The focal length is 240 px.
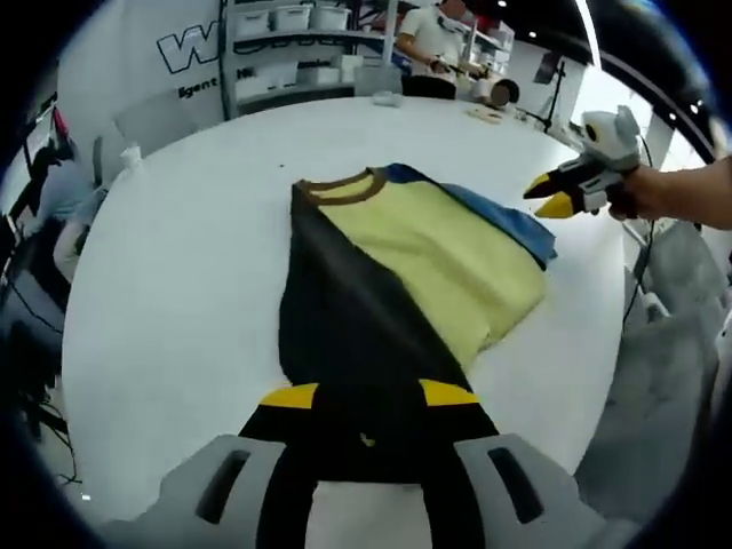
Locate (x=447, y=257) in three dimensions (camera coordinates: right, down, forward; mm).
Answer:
(83, -18, 251)

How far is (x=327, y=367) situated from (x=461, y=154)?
0.525 metres

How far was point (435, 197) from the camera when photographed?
1.091 ft

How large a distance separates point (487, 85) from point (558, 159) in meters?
1.275

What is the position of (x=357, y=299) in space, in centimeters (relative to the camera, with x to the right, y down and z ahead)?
(-1.1, 2.0, 19.7)

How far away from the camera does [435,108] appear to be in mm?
883

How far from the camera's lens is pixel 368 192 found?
0.325m

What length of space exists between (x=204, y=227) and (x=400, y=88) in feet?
7.459

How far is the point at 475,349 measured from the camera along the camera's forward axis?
0.186 meters

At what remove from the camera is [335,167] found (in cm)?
37.7

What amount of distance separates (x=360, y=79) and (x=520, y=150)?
168.7cm

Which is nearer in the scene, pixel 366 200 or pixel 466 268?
pixel 466 268

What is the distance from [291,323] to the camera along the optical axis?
7.30 inches

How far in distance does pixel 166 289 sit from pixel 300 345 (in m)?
0.179

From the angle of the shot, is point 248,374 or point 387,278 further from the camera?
point 387,278

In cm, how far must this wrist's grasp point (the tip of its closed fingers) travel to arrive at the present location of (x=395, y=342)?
5.5

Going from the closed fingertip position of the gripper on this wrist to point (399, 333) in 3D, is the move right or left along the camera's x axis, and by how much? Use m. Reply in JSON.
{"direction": "right", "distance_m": 0.025}

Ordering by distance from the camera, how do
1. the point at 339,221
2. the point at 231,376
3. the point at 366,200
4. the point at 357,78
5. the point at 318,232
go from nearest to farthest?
the point at 231,376
the point at 318,232
the point at 339,221
the point at 366,200
the point at 357,78

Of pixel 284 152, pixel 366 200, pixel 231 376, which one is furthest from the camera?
pixel 284 152

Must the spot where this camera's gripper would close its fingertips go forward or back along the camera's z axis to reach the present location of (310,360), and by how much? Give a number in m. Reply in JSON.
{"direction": "forward", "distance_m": 0.042}

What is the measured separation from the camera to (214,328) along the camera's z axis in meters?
0.182

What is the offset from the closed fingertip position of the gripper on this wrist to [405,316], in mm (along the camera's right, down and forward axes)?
(31, -17, 69)

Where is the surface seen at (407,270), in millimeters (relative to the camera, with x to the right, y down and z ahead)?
(36, -4, 236)

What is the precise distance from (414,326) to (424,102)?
4.040 feet

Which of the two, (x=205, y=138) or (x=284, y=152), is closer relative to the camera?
(x=284, y=152)

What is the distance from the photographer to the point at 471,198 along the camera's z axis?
0.313 meters

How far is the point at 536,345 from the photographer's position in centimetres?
19.4
